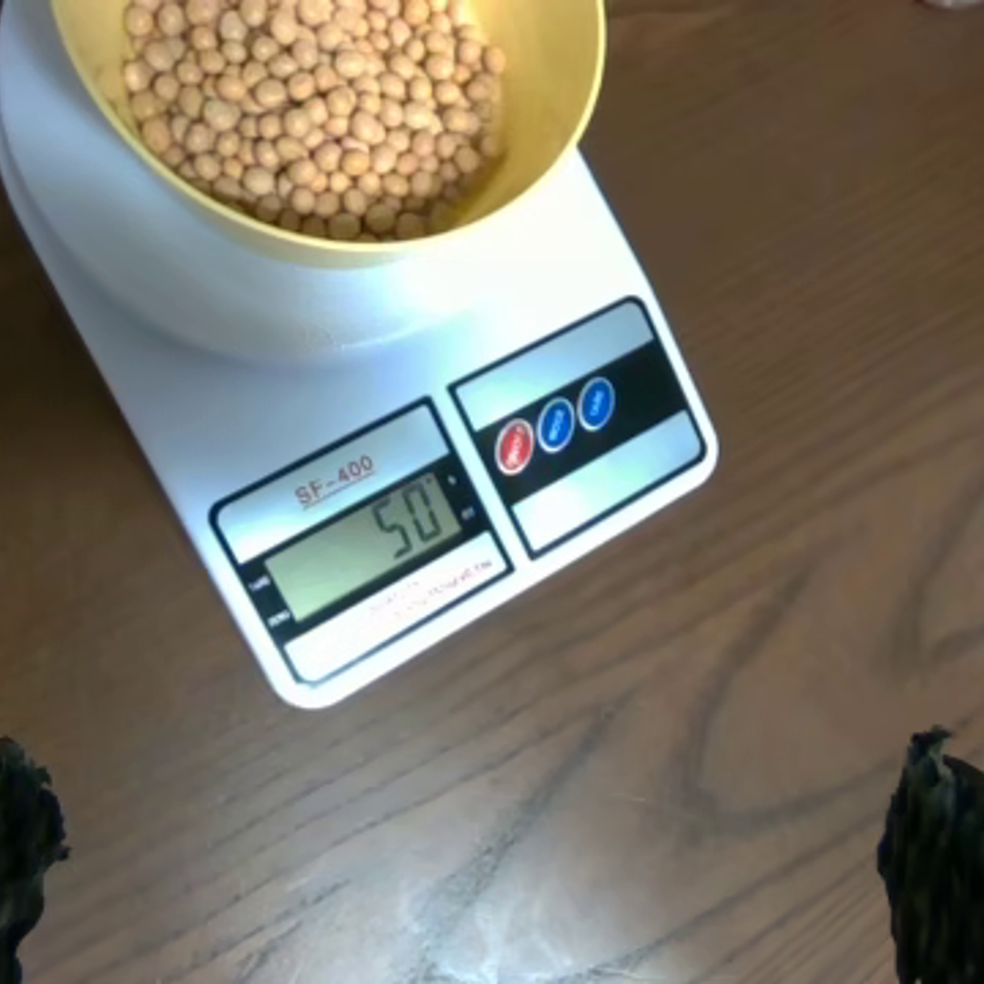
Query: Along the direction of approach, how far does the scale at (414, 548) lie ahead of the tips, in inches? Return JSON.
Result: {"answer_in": 5.6}
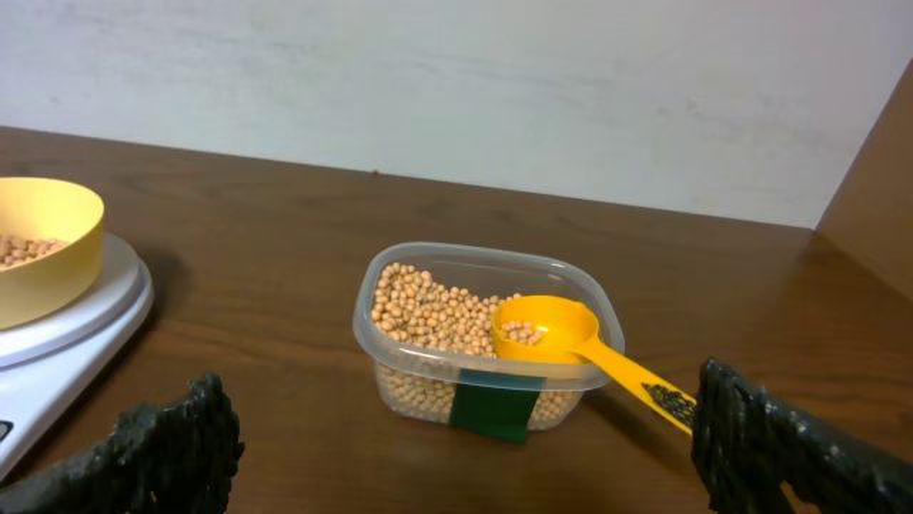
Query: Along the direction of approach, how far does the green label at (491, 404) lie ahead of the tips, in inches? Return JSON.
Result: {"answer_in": 5.3}
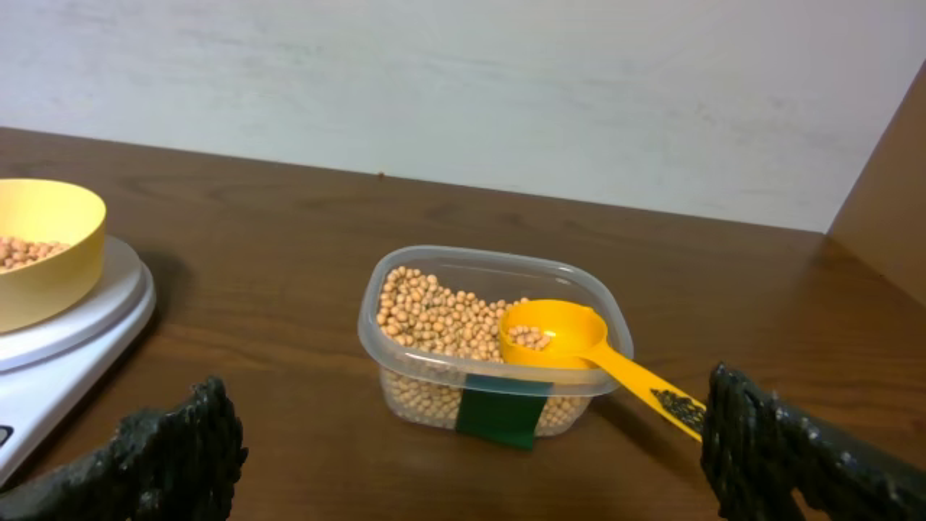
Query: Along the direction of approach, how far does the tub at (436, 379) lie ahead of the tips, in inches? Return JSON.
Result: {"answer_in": 4.7}
